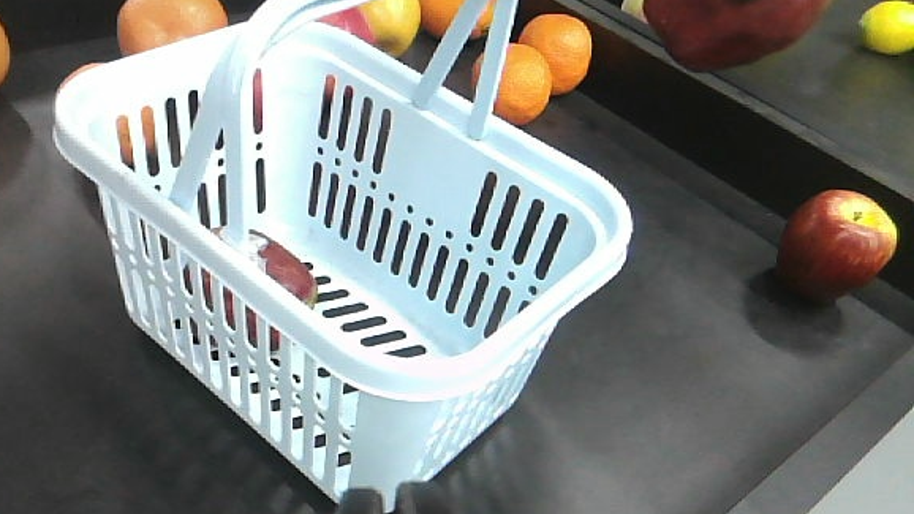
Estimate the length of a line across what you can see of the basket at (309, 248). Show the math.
Physical size ≈ 24.4 cm
Endpoints: (150, 334), (525, 133)
Size in pixels = √((525 - 150)² + (334 - 133)²) = 425 px
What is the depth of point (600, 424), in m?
0.498
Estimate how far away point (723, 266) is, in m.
0.635
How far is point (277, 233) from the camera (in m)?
0.568
